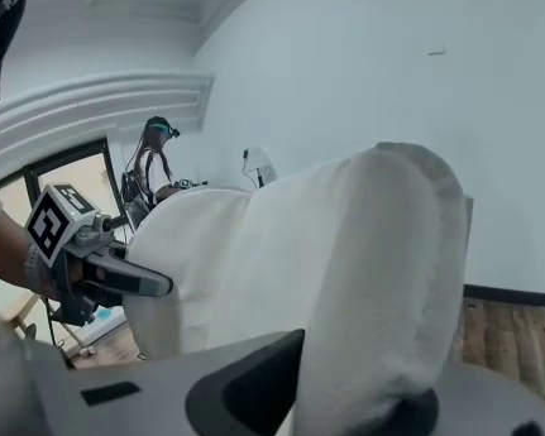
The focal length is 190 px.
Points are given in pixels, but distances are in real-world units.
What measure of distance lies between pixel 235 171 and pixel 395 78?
1.73m

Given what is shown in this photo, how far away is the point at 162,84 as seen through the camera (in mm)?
1685

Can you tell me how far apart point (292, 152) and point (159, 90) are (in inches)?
64.75

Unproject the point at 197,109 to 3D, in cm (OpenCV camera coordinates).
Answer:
(-100.5, -140.8, 234.5)

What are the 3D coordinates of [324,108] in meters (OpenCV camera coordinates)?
(0.323, -0.756, 1.181)

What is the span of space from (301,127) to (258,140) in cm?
50.3

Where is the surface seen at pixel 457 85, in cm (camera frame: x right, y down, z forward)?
(86.2, -70.6, 57.5)

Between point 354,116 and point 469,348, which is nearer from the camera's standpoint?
point 469,348

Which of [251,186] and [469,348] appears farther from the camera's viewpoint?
[251,186]

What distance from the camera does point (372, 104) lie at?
0.95m

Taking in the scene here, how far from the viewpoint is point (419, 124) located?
794mm

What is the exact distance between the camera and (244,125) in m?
1.80

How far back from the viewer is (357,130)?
107.4 centimetres

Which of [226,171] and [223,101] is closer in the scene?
[223,101]

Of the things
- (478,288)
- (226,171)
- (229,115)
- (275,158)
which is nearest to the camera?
(478,288)

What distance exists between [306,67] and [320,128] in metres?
0.46

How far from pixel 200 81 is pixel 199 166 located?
1014 millimetres

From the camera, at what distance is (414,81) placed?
73.2 centimetres

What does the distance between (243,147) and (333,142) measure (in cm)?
100.8

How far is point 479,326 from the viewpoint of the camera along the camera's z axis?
22.09 inches

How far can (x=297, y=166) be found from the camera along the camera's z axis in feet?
4.95

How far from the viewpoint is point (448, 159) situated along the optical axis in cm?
73.1

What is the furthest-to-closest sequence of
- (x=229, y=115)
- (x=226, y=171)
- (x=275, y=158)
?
(x=226, y=171) > (x=229, y=115) > (x=275, y=158)
